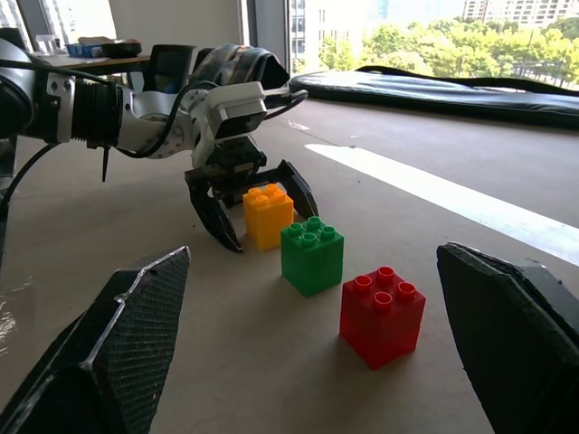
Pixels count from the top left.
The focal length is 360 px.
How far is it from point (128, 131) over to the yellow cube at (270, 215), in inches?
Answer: Approx. 6.7 inches
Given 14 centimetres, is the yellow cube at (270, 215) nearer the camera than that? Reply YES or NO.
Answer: NO
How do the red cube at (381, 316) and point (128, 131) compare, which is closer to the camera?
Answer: The red cube at (381, 316)
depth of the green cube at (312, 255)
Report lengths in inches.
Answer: Approx. 8.8 inches
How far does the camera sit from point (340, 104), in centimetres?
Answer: Approx. 74.9 centimetres
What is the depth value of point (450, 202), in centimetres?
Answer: Approx. 34.7 centimetres
